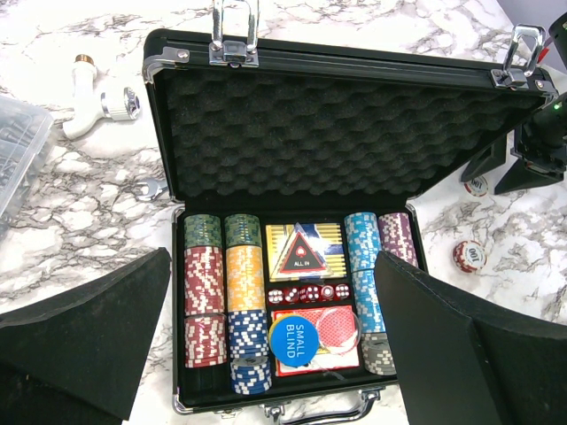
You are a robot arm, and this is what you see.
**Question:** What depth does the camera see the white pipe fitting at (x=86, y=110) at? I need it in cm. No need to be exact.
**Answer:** It's 41 cm away.

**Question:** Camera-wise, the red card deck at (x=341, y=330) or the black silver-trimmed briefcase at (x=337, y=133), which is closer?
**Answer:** The black silver-trimmed briefcase, I think.

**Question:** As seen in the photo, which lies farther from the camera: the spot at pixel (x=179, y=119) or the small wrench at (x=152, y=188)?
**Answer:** The small wrench at (x=152, y=188) is the more distant one.

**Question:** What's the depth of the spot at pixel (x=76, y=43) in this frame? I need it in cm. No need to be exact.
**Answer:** Close to 45 cm.

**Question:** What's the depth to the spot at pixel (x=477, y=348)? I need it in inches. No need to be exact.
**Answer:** I'd estimate 3 in.

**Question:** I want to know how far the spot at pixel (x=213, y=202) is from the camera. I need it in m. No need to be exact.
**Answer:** I'd say 0.38 m.

